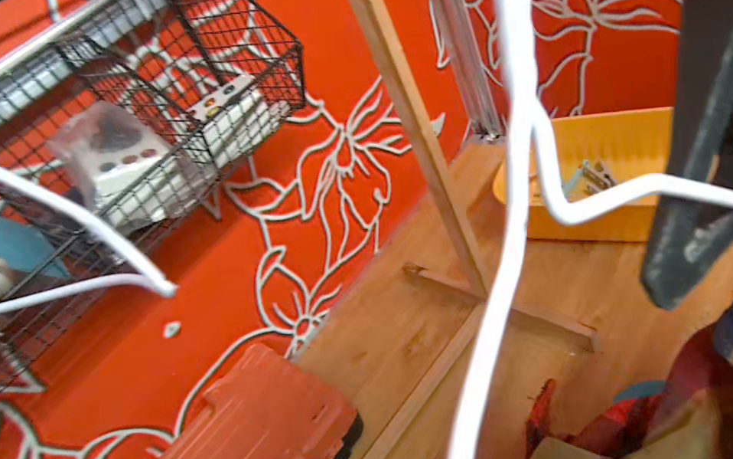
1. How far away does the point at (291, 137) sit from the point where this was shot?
Estimated at 68.1 centimetres.
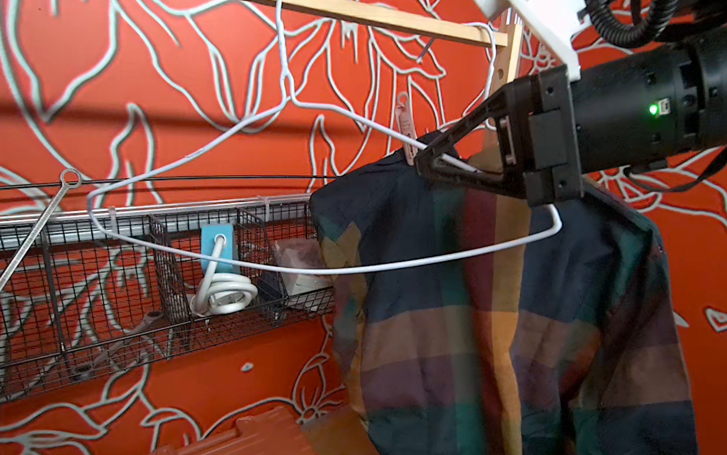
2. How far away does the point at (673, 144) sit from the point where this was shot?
Estimated at 21.2 centimetres.
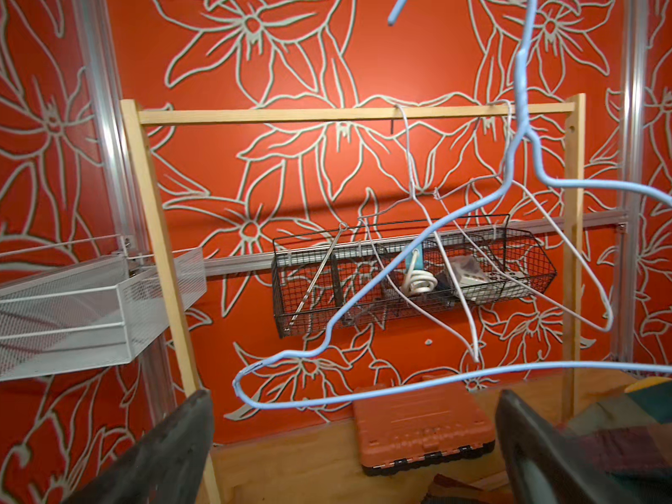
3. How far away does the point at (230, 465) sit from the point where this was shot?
Estimated at 61.5 centimetres.
